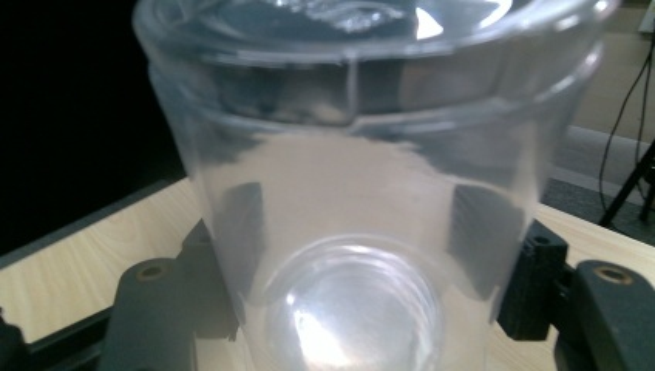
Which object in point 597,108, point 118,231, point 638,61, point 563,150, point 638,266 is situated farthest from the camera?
point 563,150

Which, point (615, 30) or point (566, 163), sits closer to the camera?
point (615, 30)

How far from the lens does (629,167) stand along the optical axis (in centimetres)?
121.8

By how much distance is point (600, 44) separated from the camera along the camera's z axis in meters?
1.155

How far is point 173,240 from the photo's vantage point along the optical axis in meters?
0.383

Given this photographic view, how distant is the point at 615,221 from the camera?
1.214 m

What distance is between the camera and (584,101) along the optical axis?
126.5 cm

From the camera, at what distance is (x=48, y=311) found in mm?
322

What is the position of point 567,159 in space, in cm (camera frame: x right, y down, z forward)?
(101.1, -10.5, 140.0)

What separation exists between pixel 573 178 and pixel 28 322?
171.7 cm

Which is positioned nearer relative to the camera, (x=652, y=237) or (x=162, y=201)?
(x=162, y=201)

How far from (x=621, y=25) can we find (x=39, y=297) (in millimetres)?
1603

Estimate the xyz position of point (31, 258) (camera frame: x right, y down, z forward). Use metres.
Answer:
(-0.338, 0.085, 0.382)

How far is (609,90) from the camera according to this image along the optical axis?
46.97 inches

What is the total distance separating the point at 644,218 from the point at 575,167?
28.8 cm

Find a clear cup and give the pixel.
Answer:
[363, 176]

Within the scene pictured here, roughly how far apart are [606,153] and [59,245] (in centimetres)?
162.9

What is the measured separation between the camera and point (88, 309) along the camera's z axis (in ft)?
1.045
